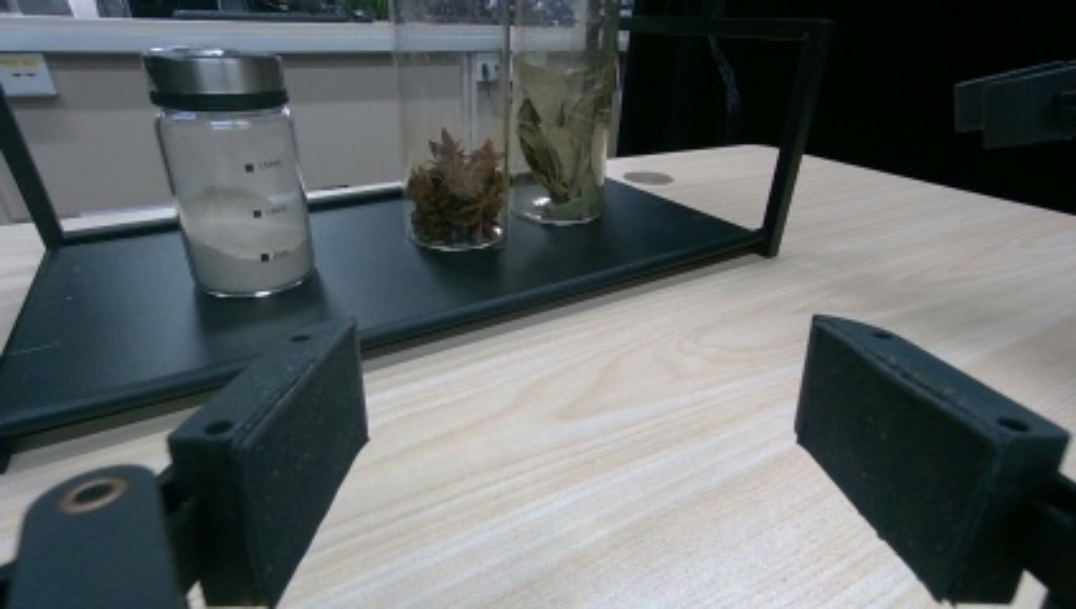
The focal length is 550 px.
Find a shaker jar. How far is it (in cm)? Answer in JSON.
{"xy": [219, 95], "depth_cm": 22.6}
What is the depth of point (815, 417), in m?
0.093
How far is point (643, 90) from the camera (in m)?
1.508
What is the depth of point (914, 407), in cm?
7.0
